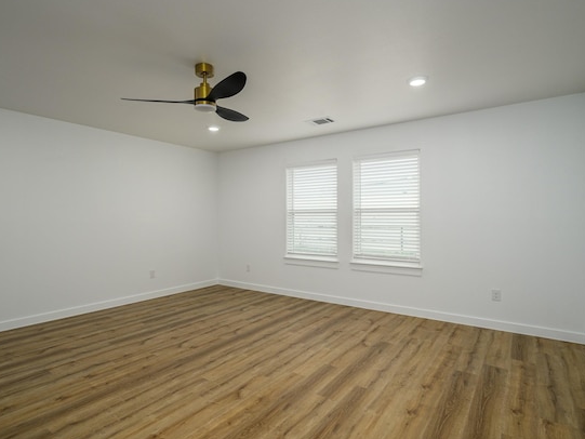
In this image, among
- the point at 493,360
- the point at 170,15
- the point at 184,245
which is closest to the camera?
the point at 170,15

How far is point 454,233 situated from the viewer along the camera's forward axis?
13.9 ft

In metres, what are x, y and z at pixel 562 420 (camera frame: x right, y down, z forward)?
(1.73, 1.29, 2.26)

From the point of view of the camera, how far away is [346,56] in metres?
2.67

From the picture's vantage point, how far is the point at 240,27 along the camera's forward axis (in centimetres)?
222

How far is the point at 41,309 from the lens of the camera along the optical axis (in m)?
4.13

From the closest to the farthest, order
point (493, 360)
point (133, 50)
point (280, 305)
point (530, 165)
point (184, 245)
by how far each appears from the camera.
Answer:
1. point (133, 50)
2. point (493, 360)
3. point (530, 165)
4. point (280, 305)
5. point (184, 245)

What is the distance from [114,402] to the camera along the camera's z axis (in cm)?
234

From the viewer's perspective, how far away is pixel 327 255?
17.6 feet

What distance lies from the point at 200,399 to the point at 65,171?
3.64 meters

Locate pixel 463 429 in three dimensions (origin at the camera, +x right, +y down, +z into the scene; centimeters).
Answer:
(104, 129, 213)

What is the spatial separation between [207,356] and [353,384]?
4.49 feet

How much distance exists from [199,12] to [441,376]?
3.20 metres

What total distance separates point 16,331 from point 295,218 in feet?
13.1

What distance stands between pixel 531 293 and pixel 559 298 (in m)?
0.24

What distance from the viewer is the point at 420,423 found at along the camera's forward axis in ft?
7.17

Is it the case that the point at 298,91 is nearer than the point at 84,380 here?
No

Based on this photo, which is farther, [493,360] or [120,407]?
[493,360]

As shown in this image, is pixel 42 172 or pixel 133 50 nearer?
pixel 133 50

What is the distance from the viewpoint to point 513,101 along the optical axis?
3.77m

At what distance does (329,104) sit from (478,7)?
1873 millimetres

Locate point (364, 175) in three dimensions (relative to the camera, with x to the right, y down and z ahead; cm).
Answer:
(105, -64, 497)

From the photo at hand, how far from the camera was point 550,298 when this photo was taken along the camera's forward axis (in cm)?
370
